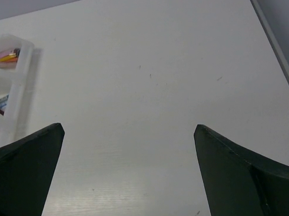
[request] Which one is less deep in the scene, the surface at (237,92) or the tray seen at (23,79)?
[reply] the surface at (237,92)
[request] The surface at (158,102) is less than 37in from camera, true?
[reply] yes
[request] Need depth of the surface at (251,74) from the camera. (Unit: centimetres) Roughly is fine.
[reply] approx. 48cm
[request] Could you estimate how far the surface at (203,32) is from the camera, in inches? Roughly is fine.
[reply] approx. 22in
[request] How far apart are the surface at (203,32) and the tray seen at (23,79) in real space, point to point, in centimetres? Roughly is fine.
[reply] approx. 45cm
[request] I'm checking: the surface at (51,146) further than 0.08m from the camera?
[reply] yes
